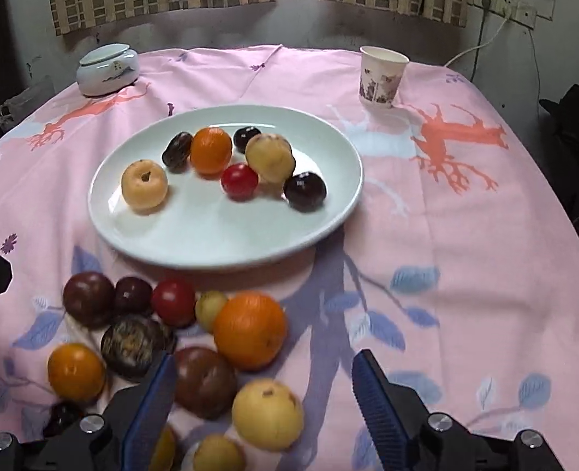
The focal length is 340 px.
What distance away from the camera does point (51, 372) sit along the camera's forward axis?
15.2cm

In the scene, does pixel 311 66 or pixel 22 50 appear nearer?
pixel 311 66

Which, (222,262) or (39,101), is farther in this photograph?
(39,101)

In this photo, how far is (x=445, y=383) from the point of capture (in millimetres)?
184

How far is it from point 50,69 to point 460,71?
1.754m

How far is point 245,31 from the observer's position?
41.81 inches

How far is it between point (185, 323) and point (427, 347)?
6.43 inches

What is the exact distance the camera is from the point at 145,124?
433 millimetres

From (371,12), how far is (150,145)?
0.998 metres

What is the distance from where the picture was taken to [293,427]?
145 mm

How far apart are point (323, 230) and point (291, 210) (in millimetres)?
64

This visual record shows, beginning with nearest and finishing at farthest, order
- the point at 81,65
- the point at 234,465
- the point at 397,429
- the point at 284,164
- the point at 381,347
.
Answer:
1. the point at 397,429
2. the point at 234,465
3. the point at 381,347
4. the point at 284,164
5. the point at 81,65

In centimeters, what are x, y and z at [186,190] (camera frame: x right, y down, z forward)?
(-9.8, -4.4, 31.2)

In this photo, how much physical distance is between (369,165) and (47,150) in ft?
1.494

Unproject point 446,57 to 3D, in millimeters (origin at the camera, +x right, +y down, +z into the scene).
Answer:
(561, -643, 983)

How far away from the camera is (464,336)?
20.7 centimetres

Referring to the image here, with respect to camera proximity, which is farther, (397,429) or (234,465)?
(234,465)

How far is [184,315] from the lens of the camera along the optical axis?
207mm

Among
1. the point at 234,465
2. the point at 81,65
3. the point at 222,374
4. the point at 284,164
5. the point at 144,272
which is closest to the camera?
the point at 234,465

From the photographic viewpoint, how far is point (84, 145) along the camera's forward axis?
0.402 metres

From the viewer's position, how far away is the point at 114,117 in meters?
0.439

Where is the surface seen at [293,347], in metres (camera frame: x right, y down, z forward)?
(0.003, 0.071, 0.208)

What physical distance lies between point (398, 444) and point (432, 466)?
0.48 inches
